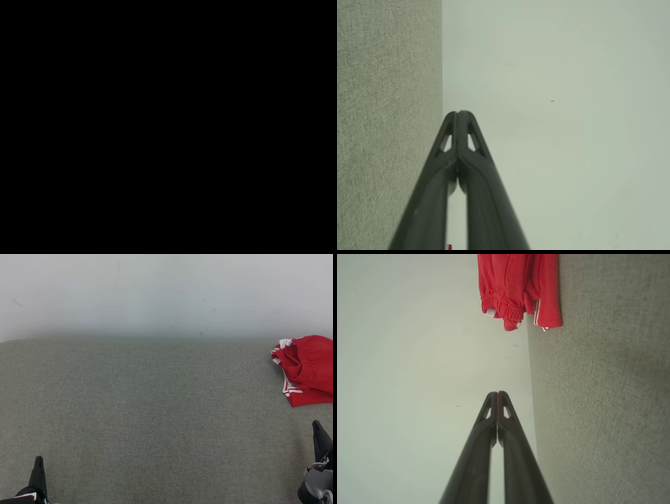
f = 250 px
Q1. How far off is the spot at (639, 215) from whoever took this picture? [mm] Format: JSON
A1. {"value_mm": 437}

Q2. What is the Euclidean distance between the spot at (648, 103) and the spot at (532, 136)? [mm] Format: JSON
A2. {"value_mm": 149}

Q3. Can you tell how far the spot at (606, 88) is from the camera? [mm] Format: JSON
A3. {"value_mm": 335}

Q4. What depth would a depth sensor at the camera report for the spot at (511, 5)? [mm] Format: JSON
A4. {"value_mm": 328}

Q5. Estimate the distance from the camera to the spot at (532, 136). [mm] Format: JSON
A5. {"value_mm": 349}

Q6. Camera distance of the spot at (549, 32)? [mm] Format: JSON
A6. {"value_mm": 320}

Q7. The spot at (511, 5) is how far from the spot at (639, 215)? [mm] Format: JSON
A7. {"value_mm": 375}

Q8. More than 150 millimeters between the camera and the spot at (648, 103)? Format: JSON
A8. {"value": true}

